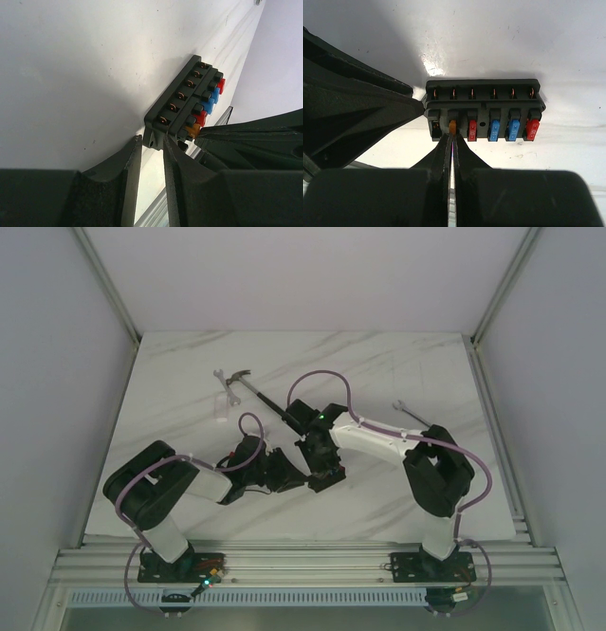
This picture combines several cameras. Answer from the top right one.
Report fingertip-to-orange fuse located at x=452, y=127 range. 1.0 cm from the fingertips.
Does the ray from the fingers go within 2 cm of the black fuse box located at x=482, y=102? no
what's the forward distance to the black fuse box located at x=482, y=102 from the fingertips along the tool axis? 1.9 cm or so.
